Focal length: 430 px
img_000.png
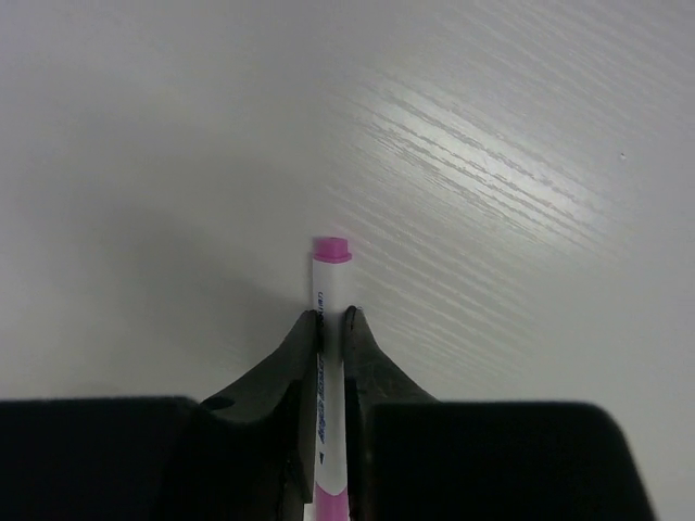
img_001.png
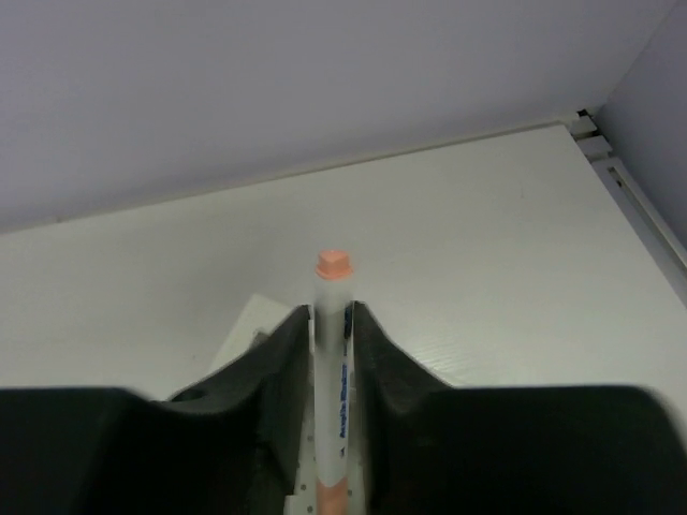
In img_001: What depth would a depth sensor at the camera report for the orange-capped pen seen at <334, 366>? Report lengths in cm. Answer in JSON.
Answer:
{"answer_cm": 15.3}
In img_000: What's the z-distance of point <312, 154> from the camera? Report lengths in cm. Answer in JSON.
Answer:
{"answer_cm": 14.1}
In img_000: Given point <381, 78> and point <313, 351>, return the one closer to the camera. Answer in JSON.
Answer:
{"answer": "point <313, 351>"}
